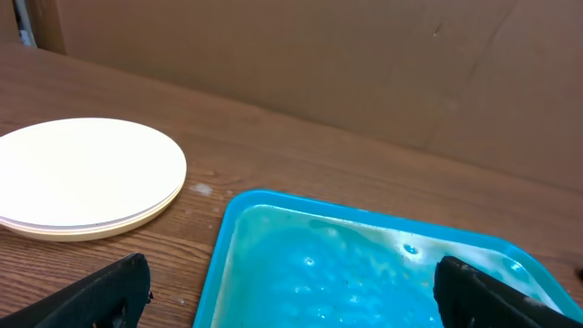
Operator: The white plate at (x=92, y=169), left of the hand or right of it?
Robot: left
